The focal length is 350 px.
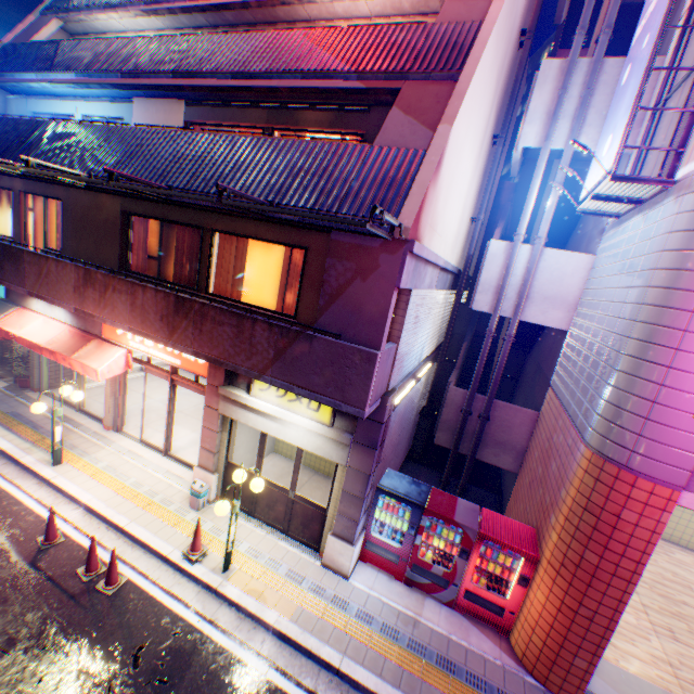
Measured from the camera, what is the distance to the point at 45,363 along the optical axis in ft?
40.9

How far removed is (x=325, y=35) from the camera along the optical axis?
27.1ft

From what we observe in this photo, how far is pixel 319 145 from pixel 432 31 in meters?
3.76

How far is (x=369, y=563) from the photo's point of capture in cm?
830

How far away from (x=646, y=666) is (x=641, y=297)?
773 cm

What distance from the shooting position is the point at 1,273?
9.81 meters

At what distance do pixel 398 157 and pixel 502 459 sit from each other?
9261mm

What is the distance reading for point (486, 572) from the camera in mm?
7637

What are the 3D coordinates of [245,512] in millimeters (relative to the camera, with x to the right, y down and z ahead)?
(-2625, 4282, 8984)

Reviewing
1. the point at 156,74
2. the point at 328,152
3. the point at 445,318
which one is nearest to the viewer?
the point at 328,152

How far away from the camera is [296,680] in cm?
592

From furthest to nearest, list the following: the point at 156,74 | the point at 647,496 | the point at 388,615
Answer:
the point at 156,74, the point at 388,615, the point at 647,496

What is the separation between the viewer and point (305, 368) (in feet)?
20.9

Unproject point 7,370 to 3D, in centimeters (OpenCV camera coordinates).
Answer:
(-1359, 93, 1388)

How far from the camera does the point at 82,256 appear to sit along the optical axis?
34.0ft

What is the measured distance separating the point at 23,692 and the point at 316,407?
6.06 metres

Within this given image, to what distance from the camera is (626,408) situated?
5.50 metres

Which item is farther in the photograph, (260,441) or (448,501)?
(260,441)

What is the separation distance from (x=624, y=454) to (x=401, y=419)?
206 inches

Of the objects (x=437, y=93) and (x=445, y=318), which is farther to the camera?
(x=445, y=318)

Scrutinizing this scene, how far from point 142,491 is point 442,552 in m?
7.62

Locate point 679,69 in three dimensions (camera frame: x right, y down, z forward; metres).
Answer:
(5.23, -4.36, 5.46)

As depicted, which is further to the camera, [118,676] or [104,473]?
[104,473]
